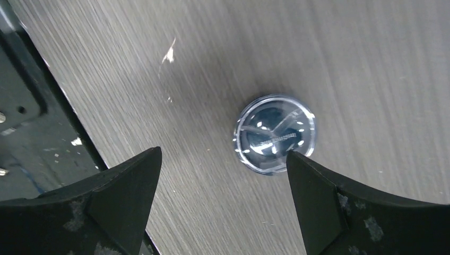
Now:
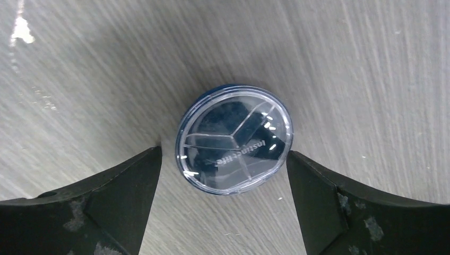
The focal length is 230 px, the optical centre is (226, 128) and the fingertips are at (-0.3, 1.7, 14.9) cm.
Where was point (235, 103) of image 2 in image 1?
[276, 108]
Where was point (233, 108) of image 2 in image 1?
[275, 112]
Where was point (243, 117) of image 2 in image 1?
[281, 119]
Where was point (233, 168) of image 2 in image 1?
[272, 153]
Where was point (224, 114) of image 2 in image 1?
[268, 115]
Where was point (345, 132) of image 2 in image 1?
[364, 147]
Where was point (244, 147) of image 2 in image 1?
[281, 137]
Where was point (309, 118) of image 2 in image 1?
[336, 132]
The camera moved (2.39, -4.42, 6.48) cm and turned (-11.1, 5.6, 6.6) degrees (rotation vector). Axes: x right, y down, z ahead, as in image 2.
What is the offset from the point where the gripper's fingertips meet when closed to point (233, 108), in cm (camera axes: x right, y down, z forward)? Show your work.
Match in image 1: (275, 112)
Lens distortion: small
Corrected for the turn = (275, 112) rotated by (11.1, -5.6, -6.6) degrees = (248, 62)
Parallax in y = 62 - 108 = -46 px
Pixels from centre = 62 - 128 = -66 px
Depth = (focal length × move down - pixels from centre × move ahead) / parallax = (230 × (-4.42) - (-66) × 6.48) / (-46) = (-1016.6 - (-427.68)) / (-46) = -588.92 / (-46) = 12.8 cm
Right of the camera = (x - centre x) × depth / focal length = (233 - 226) × 12.8 / 230 = 0.4 cm
Down from the camera = (y - centre y) × depth / focal length = (108 - 128) × 12.8 / 230 = -1.1 cm
From the fingertips = (right, down, depth) - fingertips = (0.4, -1.1, 12.8) - (-0.3, 1.7, 14.9) = (0.7, -2.8, -2.1) cm
Is that point where the fingertips would close? no
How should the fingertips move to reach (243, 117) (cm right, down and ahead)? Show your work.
Match in image 1: (281, 119)
Lens distortion: small
Corrected for the turn = (281, 119) rotated by (11.1, -5.6, -6.6) degrees = (255, 69)
Parallax in y = 69 - 117 = -48 px
Pixels from centre = 69 - 128 = -59 px
Depth = (focal length × move down - pixels from centre × move ahead) / parallax = (230 × (-4.42) - (-59) × 6.48) / (-48) = (-1016.6 - (-382.32)) / (-48) = -634.28 / (-48) = 13.2 cm
Right of the camera = (x - centre x) × depth / focal length = (243 - 226) × 13.2 / 230 = 1.0 cm
Down from the camera = (y - centre y) × depth / focal length = (117 - 128) × 13.2 / 230 = -0.6 cm
From the fingertips = (right, down, depth) - fingertips = (1.0, -0.6, 13.2) - (-0.3, 1.7, 14.9) = (1.3, -2.3, -1.7) cm
Is that point where the fingertips would close? no
